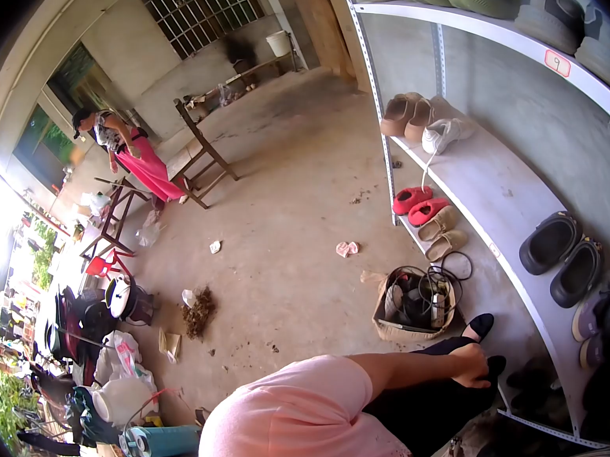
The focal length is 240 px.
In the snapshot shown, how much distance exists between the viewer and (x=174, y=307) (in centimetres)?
159.4

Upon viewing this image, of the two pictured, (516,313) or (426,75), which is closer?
(516,313)

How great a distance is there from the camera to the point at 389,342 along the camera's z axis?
99.2 cm

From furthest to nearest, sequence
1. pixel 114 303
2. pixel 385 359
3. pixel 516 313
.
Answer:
pixel 114 303 → pixel 516 313 → pixel 385 359

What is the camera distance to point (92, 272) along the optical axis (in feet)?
5.582

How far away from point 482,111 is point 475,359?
33.67 inches

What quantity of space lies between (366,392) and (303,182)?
166.3 centimetres

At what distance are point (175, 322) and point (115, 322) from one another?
83.8 centimetres

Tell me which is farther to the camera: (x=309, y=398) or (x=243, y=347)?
(x=243, y=347)

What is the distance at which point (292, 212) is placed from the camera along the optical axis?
1666 millimetres

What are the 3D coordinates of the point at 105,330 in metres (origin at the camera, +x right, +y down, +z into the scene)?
(-1.951, 0.933, 1.587)

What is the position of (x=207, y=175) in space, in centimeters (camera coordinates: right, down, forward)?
(-108.0, -59.5, 249.8)

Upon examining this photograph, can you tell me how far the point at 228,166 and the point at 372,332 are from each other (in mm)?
1863

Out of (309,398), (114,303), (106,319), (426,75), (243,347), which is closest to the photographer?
(309,398)

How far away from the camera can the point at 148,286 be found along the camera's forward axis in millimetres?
1866

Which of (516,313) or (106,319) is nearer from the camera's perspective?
(516,313)

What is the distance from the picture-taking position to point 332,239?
1.425 meters

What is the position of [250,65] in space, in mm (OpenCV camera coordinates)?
(-972, -2871, 3469)

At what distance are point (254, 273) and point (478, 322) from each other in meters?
1.267

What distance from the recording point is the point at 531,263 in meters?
0.336

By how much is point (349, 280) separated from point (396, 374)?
95.7 centimetres

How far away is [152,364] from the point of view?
1.376m

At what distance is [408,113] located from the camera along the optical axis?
25.87 inches
